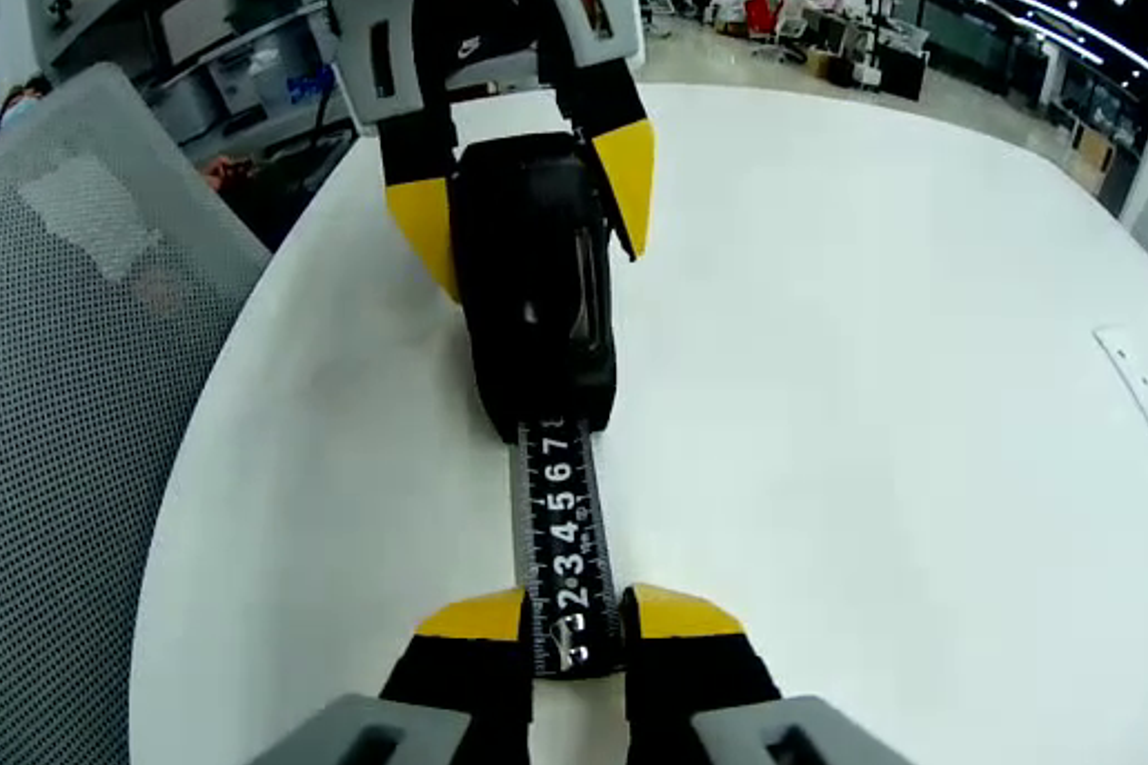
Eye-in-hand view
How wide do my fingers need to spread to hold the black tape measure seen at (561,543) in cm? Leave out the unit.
2.3
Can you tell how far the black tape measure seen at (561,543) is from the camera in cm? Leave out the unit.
12.1
